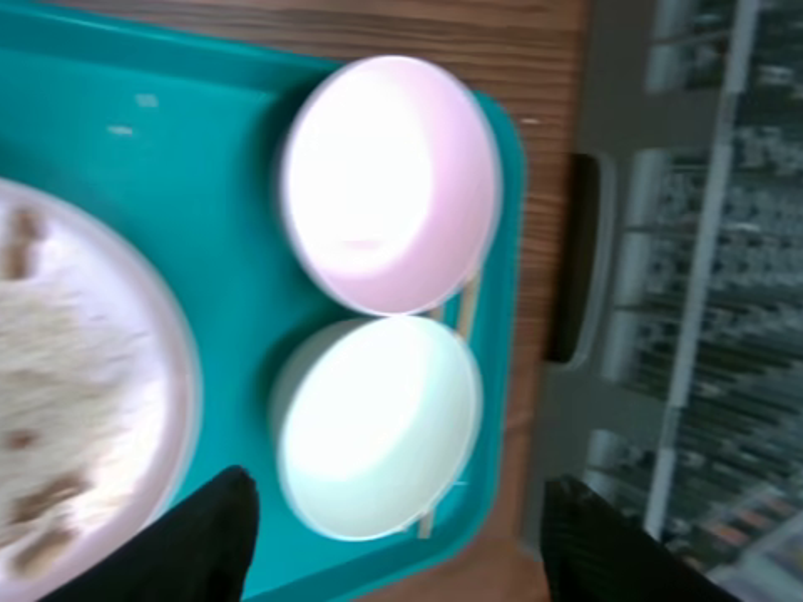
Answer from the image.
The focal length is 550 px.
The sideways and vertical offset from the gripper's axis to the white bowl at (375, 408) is 0.6 in left and 5.0 in down.
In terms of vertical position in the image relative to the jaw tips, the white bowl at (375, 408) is further up.
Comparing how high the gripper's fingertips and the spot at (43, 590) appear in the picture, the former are higher.
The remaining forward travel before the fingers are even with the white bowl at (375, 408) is 7.6 in.
